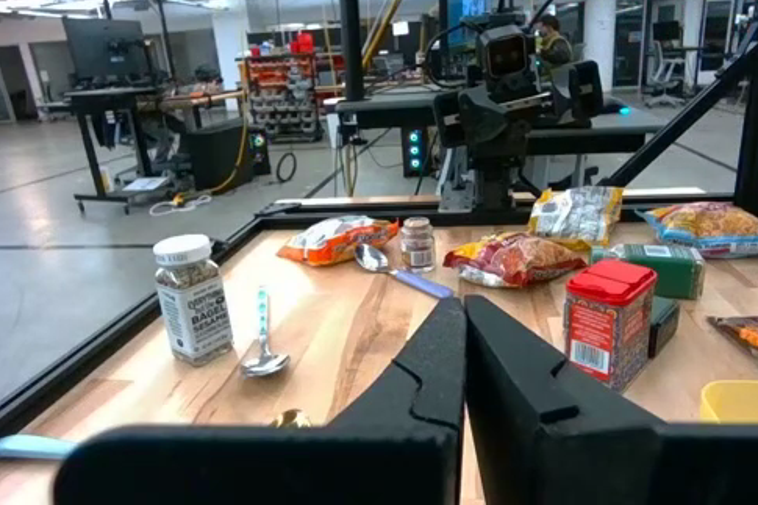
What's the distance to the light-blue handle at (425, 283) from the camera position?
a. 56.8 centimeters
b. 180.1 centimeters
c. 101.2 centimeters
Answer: a
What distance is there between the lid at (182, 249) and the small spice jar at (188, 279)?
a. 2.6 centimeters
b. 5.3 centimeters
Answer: a
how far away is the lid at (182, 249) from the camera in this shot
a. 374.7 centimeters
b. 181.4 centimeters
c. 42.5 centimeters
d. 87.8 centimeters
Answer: c
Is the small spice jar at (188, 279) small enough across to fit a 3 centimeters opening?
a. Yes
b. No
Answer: b
